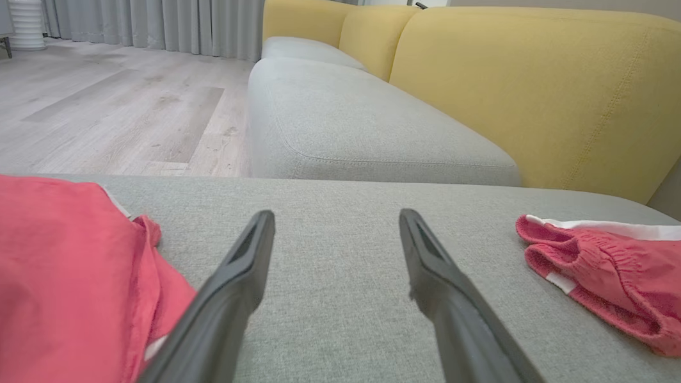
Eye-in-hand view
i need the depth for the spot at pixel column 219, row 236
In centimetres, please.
24.6 centimetres
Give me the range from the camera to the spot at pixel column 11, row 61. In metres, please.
1.921 metres
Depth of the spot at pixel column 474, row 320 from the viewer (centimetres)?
6.5 centimetres
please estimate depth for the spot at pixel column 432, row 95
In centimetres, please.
117.0 centimetres
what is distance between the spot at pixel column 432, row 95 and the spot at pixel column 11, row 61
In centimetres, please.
267.6 centimetres
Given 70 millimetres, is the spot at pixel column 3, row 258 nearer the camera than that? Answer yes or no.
No
